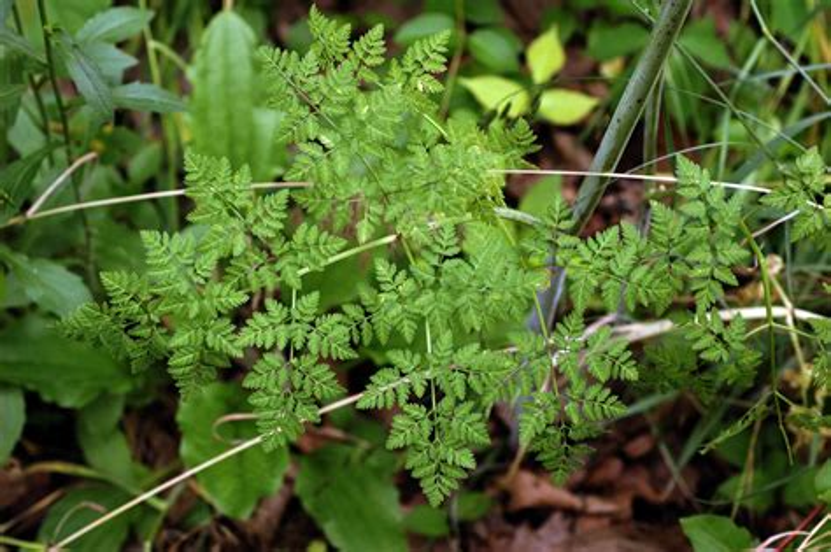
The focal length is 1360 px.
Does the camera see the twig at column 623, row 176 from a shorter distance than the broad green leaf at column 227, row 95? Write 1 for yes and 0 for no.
1

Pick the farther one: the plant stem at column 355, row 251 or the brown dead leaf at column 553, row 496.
The brown dead leaf lies farther out.

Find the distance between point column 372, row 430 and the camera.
About 0.745 metres.

